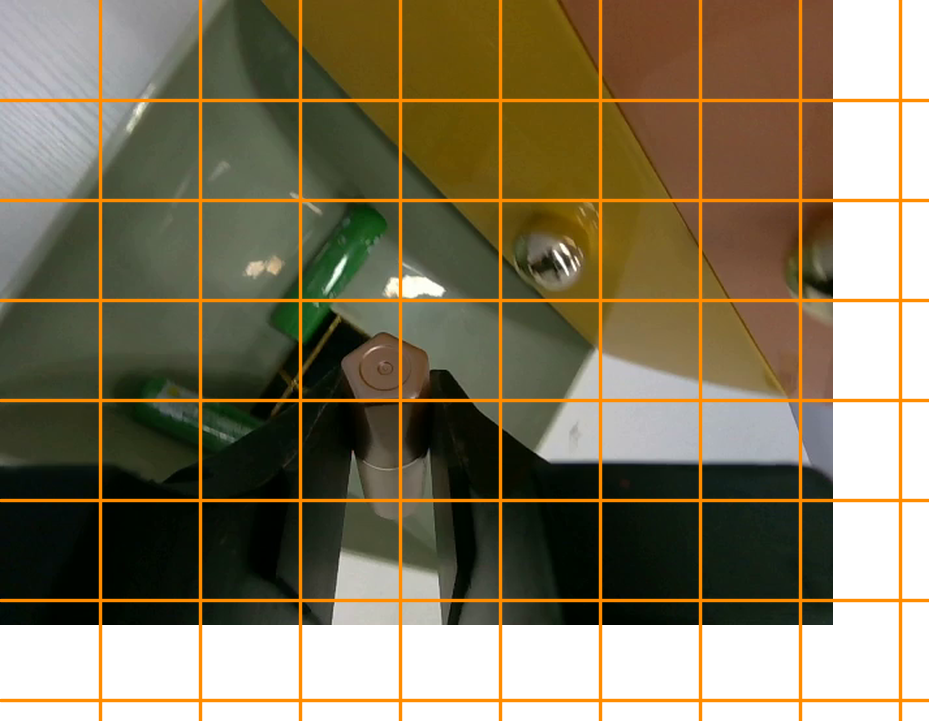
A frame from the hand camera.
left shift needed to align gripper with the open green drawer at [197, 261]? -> Yes.
